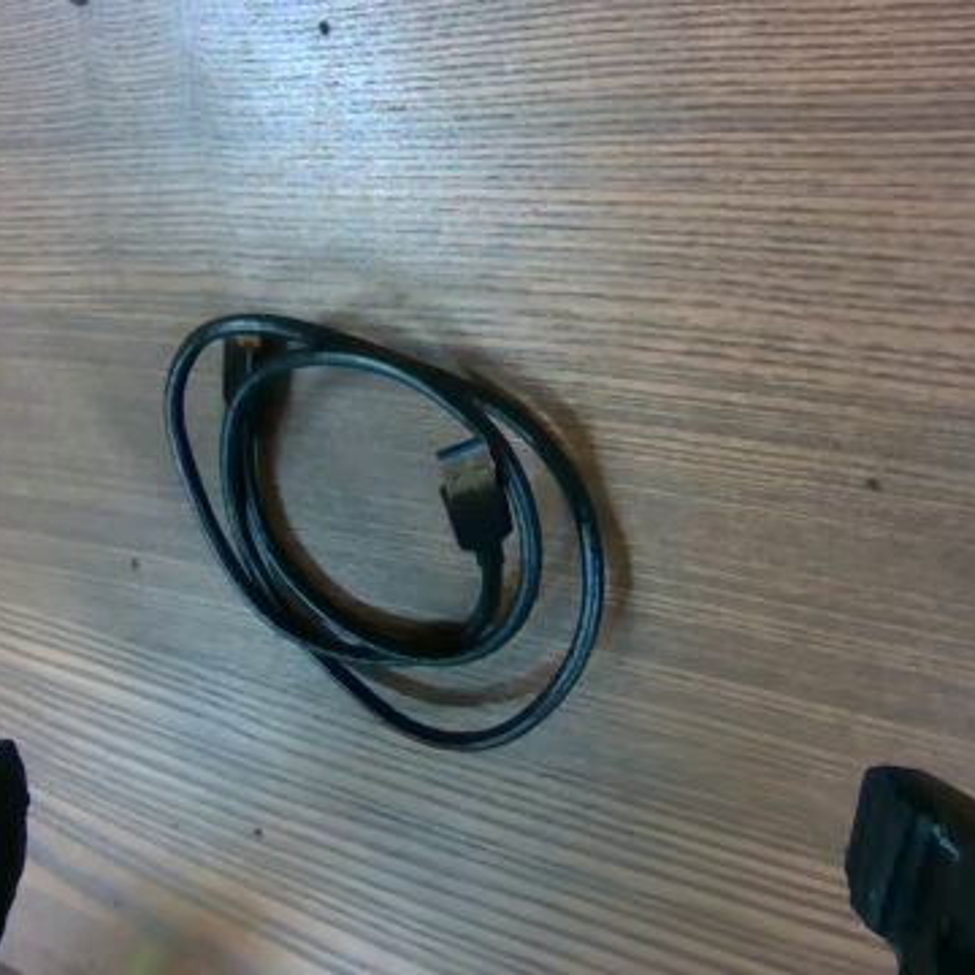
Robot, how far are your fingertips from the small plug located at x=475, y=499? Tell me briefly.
It's 121 mm.
